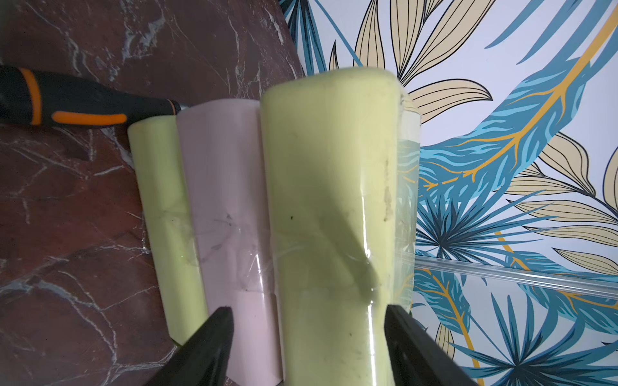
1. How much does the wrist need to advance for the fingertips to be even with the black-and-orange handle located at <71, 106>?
0.094 m.
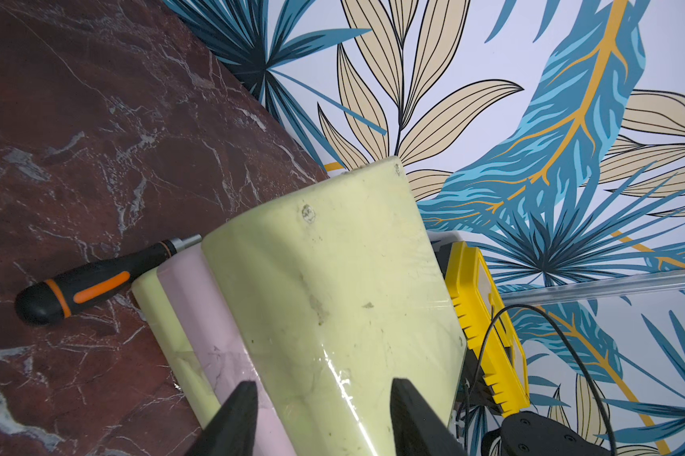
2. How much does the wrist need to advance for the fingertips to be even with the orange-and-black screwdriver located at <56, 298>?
0.102 m.
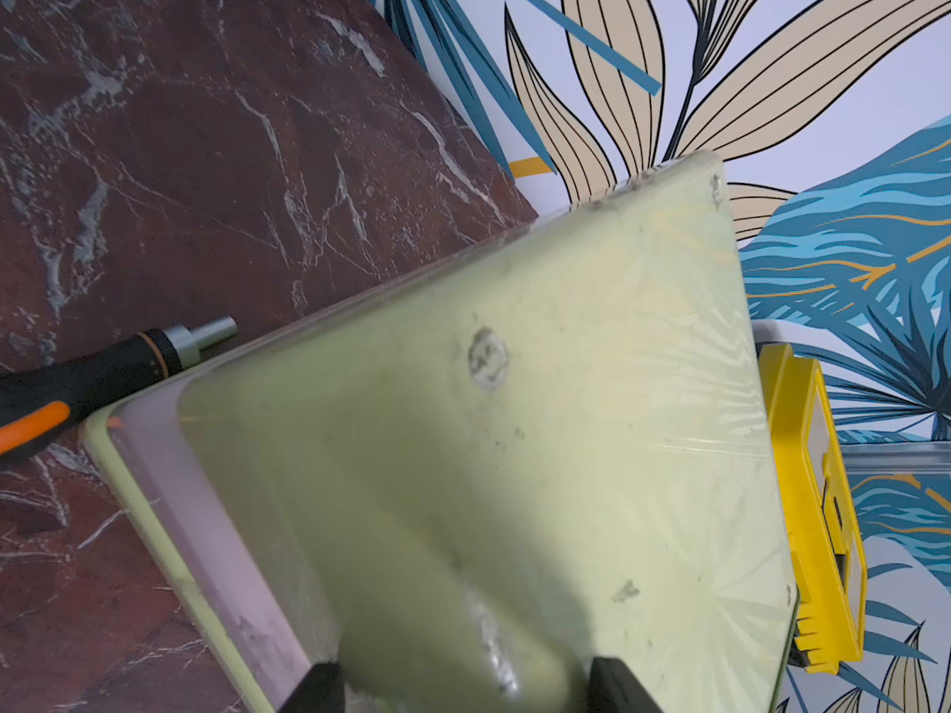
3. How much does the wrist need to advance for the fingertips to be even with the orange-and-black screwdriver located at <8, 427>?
0.097 m.
